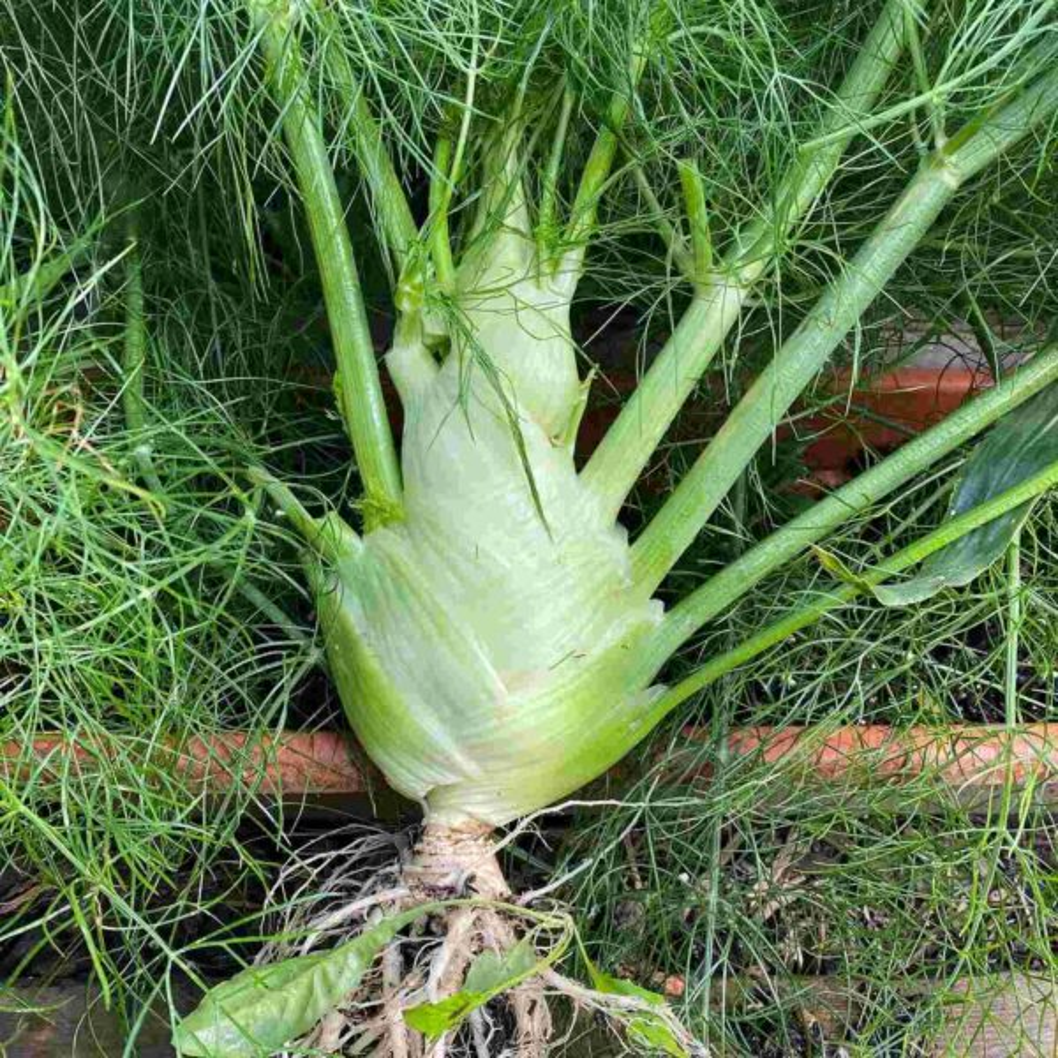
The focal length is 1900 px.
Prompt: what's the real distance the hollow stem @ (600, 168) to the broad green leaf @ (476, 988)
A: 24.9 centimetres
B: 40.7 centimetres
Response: A: 24.9 centimetres

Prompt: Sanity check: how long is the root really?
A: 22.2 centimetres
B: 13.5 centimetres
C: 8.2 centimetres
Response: B: 13.5 centimetres

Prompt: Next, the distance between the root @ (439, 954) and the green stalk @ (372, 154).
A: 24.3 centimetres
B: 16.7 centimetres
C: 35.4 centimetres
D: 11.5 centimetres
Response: A: 24.3 centimetres

